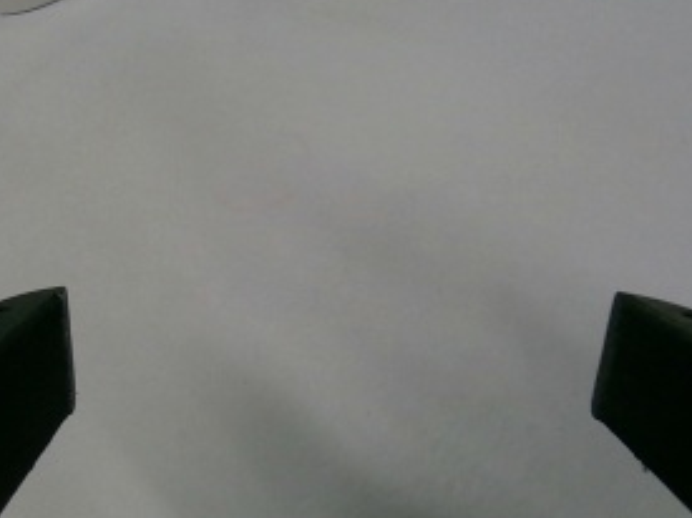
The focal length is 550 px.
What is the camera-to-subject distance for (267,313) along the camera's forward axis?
0.552 ft

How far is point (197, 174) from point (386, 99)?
0.252ft

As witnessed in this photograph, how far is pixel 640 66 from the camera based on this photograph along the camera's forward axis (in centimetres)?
19.5

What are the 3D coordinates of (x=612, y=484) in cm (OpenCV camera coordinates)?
(5.9, 5.0, 13.0)

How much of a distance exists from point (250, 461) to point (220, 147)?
0.399 feet

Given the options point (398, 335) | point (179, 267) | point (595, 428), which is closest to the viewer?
point (595, 428)

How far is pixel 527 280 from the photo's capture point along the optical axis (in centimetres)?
16.0

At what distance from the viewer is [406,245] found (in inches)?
6.81

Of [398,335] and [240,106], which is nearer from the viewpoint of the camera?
[398,335]

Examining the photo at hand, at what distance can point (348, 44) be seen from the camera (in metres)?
0.229

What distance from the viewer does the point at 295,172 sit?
19.7cm

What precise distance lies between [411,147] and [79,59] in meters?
0.185

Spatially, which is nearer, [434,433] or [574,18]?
[434,433]

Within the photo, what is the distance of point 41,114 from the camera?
0.807ft

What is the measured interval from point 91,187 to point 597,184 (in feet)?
0.597

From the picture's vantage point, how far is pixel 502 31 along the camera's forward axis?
216 millimetres

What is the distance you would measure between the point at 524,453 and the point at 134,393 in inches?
4.31

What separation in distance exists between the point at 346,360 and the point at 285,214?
0.058 meters

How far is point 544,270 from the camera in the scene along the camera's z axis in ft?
0.528

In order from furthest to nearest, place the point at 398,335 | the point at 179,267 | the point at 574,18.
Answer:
1. the point at 574,18
2. the point at 179,267
3. the point at 398,335

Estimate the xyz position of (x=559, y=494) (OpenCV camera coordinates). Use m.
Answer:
(0.048, 0.053, 0.130)

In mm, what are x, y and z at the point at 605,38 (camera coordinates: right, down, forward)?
(90, -77, 204)
